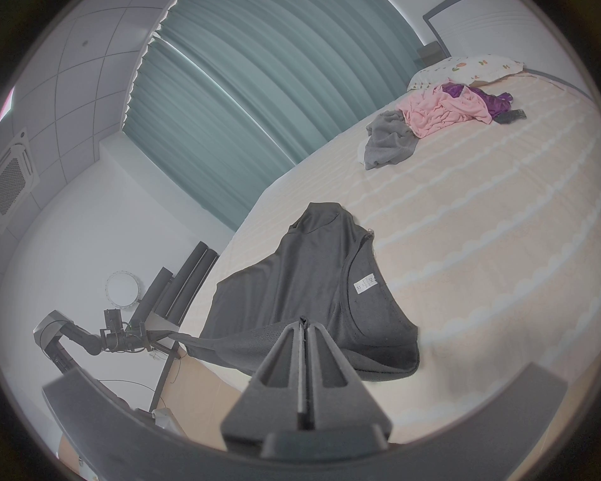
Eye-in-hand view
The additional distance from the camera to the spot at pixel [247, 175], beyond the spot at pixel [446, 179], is 1.68 m.
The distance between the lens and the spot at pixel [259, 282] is 0.43 m.
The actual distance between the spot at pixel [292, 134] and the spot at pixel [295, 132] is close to 0.04 m.
